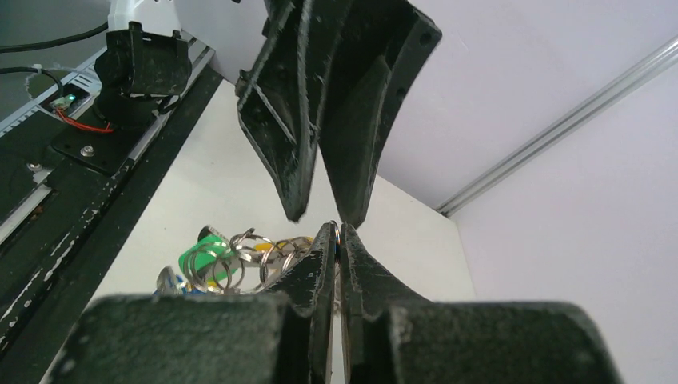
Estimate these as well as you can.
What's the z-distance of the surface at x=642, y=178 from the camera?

0.622 m.

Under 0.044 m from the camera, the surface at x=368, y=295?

No.

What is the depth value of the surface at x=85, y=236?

0.370 m.

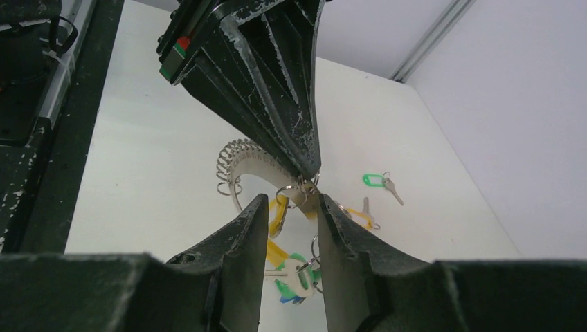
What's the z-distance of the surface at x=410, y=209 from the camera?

0.494 m.

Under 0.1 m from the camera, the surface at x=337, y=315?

Yes.

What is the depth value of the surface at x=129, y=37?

0.448 m.

